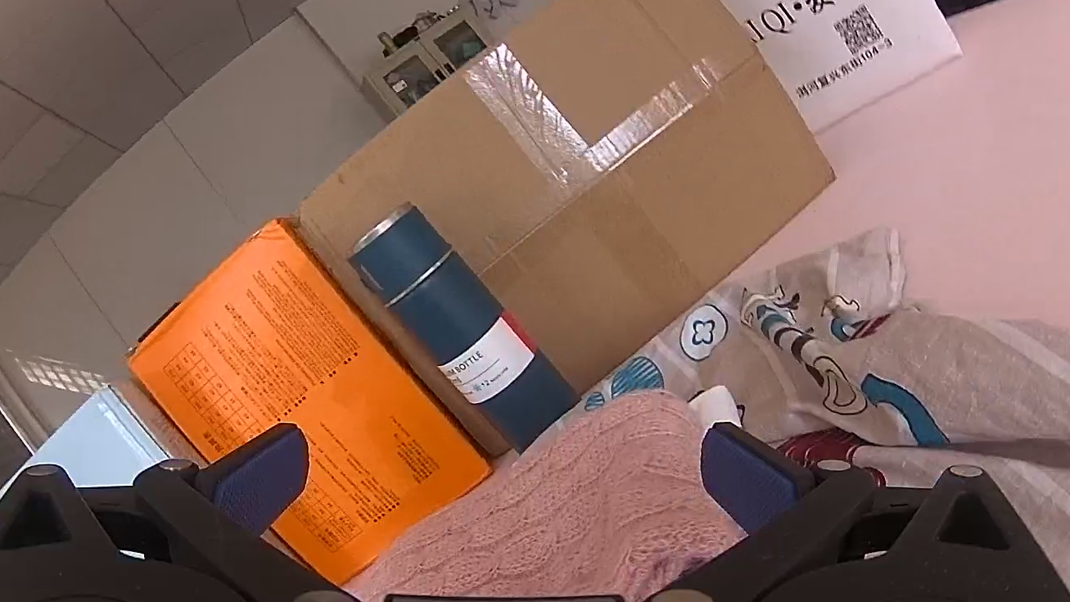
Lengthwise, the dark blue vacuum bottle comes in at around 187 millimeters.
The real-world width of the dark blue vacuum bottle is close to 59 millimeters.
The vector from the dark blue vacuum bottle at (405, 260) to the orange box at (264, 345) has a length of 164 millimeters.
